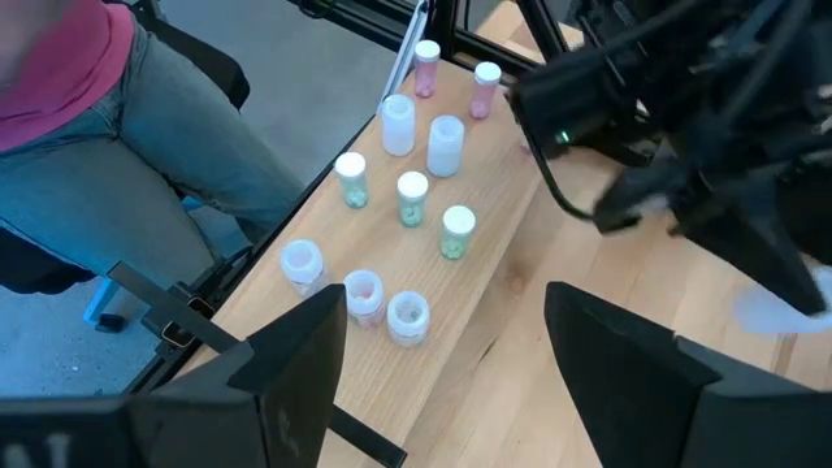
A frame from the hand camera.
claw tip to the white ribbed cap at (302, 259) distance = 0.262 m
the bottle at (411, 186) left-right relation to gripper = left
the bottle at (411, 186) ahead of fingertips along the approach axis = 0.262 m
